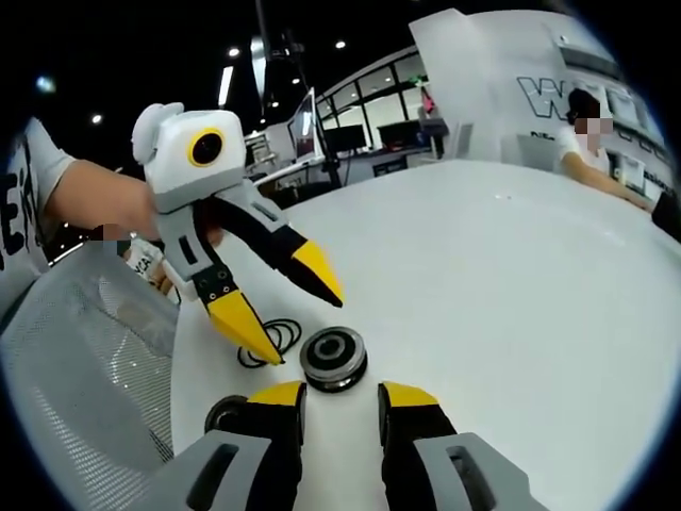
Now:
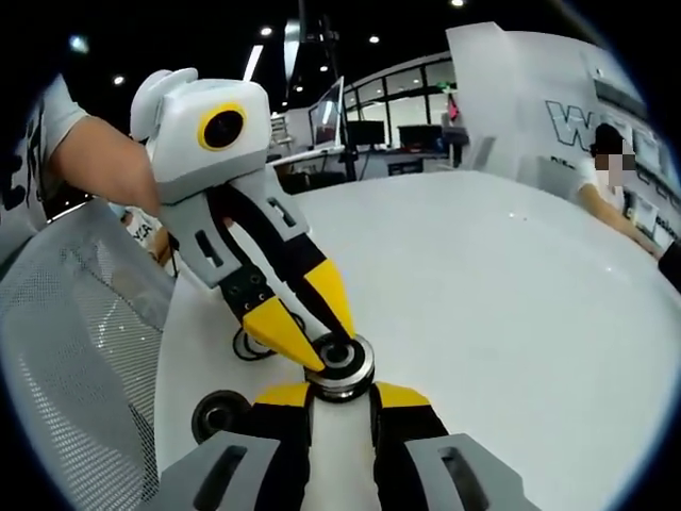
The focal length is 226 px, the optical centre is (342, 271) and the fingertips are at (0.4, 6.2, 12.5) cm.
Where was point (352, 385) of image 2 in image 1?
[345, 375]
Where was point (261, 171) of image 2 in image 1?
[241, 183]
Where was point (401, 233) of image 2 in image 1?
[387, 230]
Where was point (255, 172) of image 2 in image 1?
[238, 185]
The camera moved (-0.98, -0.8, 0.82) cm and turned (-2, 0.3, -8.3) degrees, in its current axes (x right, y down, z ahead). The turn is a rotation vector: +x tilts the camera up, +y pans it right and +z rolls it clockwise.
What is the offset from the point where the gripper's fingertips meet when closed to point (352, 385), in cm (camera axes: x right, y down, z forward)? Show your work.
Match in image 1: (345, 375)
Lens distortion: too large to triangulate
Depth ≈ 10.8 cm
Right of the camera ≈ 0.5 cm
Down from the camera ≈ 6.0 cm
From the fingertips = (right, down, depth) − fingertips = (0.5, 6.0, 10.8) − (0.4, 6.2, 12.5) = (0.1, -0.2, -1.7) cm
Is that point where the fingertips would close? yes
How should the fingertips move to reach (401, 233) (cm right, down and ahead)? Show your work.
Match in image 1: (387, 230)
Lens distortion: small
Without the rotation = (387, 230) rotated by (2, -0.3, 8.3) degrees = (392, 229)
Disparity in x = 392 − 401 = -9 px, too small to triangulate
Depth ≈ 28.9 cm
Right of the camera ≈ 7.8 cm
Down from the camera ≈ -5.0 cm
From the fingertips = (right, down, depth) − fingertips = (7.8, -5.0, 28.9) − (0.4, 6.2, 12.5) = (7.4, -11.2, 16.4) cm
Is that point where the fingertips would close? no
